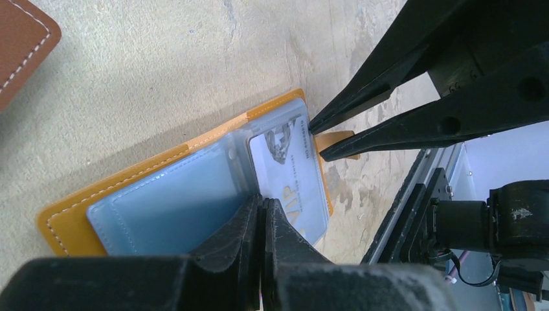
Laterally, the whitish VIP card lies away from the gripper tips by 1.1 cm right.
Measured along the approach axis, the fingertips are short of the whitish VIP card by 2.5 cm.
